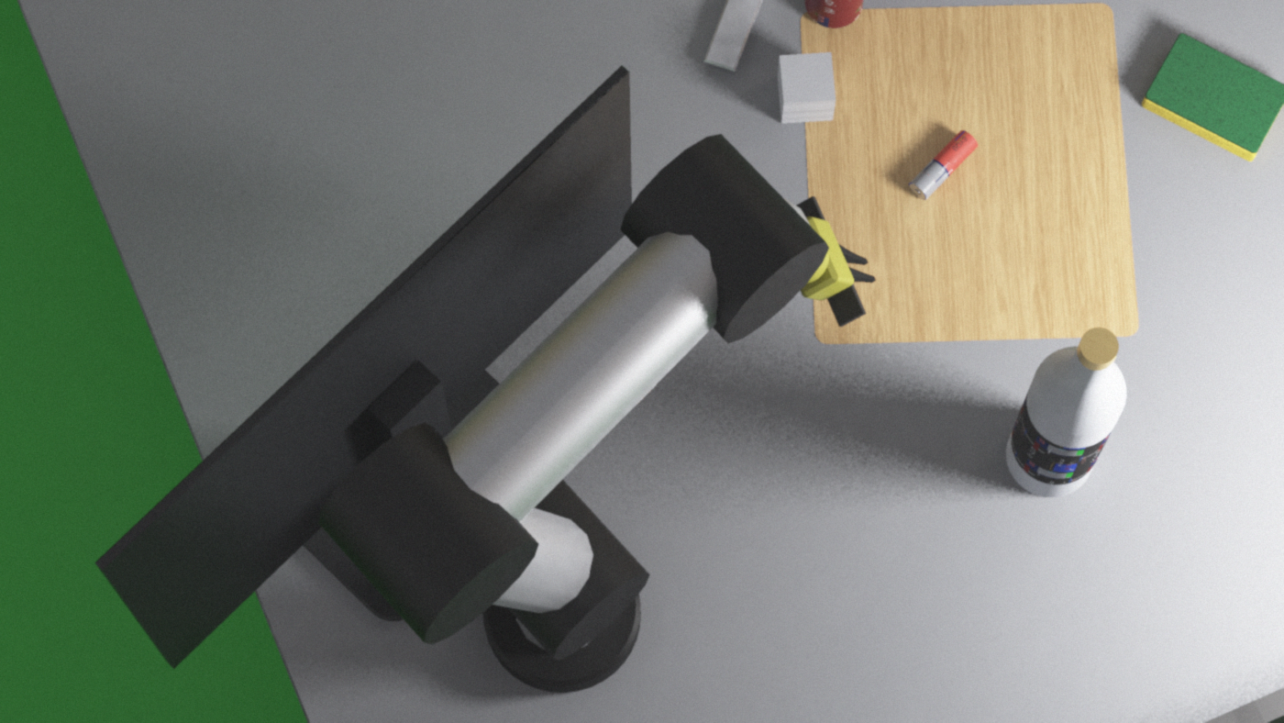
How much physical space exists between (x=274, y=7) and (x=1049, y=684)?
3.040ft

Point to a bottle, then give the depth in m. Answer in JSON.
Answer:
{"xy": [1068, 416], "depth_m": 2.366}

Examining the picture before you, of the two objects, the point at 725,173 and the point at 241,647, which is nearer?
the point at 725,173

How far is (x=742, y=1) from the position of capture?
2691mm

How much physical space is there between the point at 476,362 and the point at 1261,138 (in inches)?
29.22

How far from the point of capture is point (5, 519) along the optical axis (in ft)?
10.521

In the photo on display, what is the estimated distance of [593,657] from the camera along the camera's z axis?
247.9cm

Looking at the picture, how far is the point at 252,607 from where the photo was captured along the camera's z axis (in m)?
3.175

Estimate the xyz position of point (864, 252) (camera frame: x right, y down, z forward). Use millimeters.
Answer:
(198, -97, 2627)

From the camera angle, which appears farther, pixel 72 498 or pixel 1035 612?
pixel 72 498

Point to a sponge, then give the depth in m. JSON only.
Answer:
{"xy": [1215, 97], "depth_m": 2.645}

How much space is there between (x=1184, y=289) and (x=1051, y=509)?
9.36 inches

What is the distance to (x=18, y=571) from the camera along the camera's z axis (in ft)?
10.463

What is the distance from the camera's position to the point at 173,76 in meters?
2.683

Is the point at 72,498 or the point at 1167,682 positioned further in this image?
the point at 72,498

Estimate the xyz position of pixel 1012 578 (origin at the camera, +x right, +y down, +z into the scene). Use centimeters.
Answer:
(31.7, 18.6, 253.5)

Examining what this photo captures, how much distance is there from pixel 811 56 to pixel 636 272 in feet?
2.072

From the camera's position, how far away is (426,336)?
2279 mm

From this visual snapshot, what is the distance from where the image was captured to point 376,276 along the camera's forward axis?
8.604 ft
